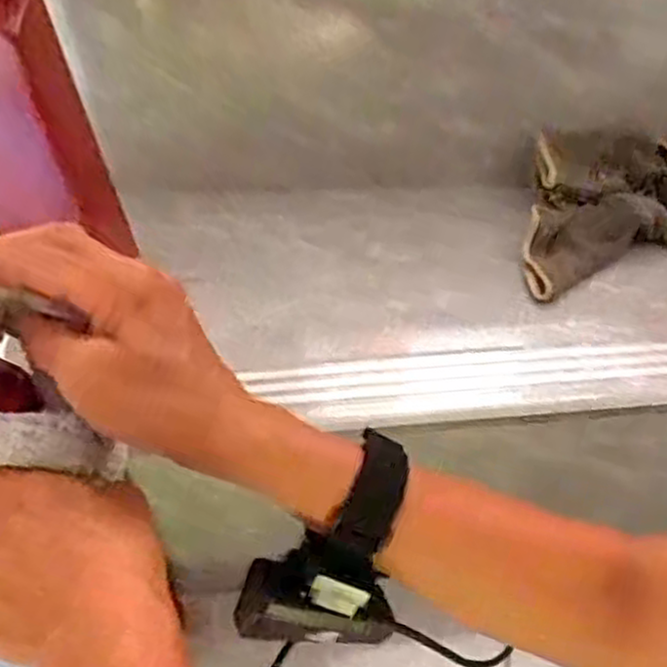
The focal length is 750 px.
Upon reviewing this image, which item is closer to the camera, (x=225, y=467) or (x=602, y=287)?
(x=225, y=467)

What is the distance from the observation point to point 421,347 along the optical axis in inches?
20.55

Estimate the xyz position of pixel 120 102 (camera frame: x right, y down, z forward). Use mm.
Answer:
(-142, -159, 630)

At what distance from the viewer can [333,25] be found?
602 millimetres

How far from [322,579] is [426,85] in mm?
435

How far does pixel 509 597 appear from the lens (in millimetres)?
346

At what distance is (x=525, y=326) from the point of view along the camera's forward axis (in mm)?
528

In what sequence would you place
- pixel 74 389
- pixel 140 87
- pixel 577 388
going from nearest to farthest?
pixel 74 389, pixel 577 388, pixel 140 87

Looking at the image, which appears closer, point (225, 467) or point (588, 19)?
point (225, 467)

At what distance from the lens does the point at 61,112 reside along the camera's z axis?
0.48 metres

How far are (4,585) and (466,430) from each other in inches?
10.63

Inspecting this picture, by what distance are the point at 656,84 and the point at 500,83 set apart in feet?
0.49

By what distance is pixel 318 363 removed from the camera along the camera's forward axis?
51.4cm

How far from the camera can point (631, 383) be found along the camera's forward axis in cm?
48.0

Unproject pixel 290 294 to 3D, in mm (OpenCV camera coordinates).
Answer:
(-25, -24, 577)

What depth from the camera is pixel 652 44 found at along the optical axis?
0.62m

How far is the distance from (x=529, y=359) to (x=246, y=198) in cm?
28.9

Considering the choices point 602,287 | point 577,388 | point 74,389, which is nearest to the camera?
point 74,389

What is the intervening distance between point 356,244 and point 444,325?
122mm

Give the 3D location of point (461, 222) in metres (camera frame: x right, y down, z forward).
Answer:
(0.111, -0.090, 0.639)

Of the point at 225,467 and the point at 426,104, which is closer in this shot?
the point at 225,467

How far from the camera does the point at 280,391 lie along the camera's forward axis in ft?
1.63

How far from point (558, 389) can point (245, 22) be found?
0.34 metres
